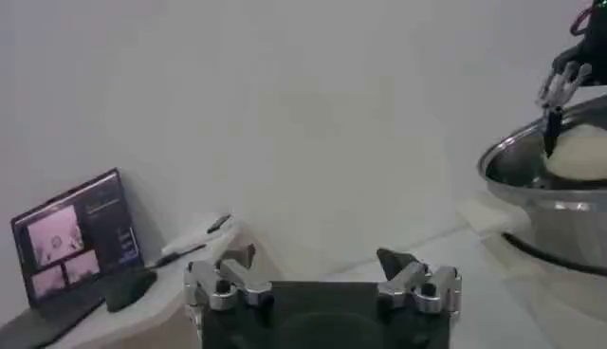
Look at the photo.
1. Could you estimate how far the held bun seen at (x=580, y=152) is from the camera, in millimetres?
Roughly 362 millimetres.
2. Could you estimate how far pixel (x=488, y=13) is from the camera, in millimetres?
Its depth is about 580 millimetres.
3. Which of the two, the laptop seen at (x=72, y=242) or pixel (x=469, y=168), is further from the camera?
The laptop seen at (x=72, y=242).
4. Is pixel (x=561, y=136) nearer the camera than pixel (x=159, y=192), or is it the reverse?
Pretty sure it's pixel (x=561, y=136).
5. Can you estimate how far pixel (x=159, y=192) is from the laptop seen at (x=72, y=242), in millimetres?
Estimated: 283 millimetres.
